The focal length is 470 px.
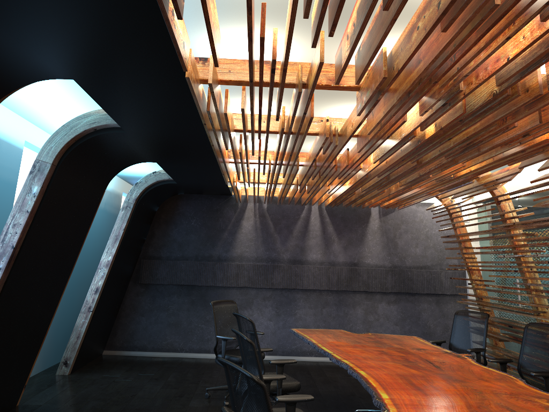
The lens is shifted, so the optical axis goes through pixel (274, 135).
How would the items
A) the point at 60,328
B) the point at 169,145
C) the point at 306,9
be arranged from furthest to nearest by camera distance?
the point at 60,328 → the point at 169,145 → the point at 306,9

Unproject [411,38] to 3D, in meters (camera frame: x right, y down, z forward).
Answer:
(0.76, -0.54, 2.61)

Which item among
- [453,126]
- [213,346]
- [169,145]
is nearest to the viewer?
[453,126]

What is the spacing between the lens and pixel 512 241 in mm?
6353

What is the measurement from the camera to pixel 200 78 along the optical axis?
3552mm

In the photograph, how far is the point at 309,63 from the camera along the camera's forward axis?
3618mm

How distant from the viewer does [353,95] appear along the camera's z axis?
5121 mm

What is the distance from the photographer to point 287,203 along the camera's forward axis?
31.6 ft

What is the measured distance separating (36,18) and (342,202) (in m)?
7.05

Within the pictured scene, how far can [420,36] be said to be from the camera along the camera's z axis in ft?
8.07

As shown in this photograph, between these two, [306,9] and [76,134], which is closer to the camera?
[306,9]

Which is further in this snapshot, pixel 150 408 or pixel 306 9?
pixel 150 408

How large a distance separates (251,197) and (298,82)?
660cm

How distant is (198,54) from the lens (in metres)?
4.26

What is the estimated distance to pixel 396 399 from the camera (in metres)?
3.52

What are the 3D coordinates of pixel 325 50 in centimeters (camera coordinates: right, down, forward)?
(44, -73, 408)

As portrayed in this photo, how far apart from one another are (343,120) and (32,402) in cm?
515

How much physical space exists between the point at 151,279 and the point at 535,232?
690 cm

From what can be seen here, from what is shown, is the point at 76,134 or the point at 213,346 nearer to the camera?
the point at 76,134

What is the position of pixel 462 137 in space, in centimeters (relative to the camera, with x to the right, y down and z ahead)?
(172, 2, 430)

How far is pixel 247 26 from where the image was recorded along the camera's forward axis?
7.73ft

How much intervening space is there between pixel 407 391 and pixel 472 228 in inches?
257

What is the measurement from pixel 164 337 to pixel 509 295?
20.8 ft
